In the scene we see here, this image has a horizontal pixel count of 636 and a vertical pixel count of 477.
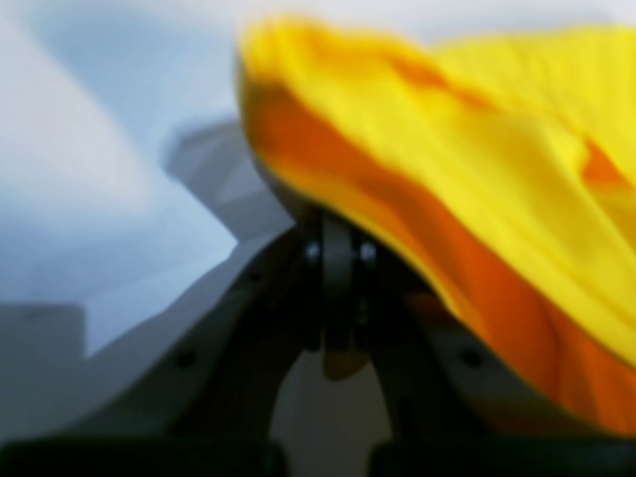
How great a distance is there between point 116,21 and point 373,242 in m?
0.092

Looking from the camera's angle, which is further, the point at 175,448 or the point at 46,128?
the point at 46,128

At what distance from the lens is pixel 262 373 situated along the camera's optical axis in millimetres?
80

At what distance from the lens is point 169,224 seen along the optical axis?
104mm

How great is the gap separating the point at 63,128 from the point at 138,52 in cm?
2.9

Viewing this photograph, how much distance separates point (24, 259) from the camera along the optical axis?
9.4cm

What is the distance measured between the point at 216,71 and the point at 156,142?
28 millimetres

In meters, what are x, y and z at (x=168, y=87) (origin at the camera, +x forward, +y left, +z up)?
(0.104, 0.042, 0.043)

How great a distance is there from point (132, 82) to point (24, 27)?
27 mm

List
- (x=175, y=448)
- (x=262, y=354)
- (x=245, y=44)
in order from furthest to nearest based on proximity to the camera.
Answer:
(x=245, y=44) → (x=262, y=354) → (x=175, y=448)

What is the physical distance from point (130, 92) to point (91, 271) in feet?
0.164

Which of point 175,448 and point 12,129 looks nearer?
point 175,448

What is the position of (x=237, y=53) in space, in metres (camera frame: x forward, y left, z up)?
(0.111, 0.024, 0.056)

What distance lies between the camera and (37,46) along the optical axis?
94mm

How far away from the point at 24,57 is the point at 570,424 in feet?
0.460

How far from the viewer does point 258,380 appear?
0.077 metres

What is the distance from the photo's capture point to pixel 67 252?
0.316 feet

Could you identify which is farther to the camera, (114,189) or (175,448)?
(114,189)

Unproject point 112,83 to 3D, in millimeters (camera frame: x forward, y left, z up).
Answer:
(100, 55, 42)

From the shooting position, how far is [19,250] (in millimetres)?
93

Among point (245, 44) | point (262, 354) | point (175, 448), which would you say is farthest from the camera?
point (245, 44)

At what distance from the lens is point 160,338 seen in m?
0.102

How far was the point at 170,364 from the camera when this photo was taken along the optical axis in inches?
2.48
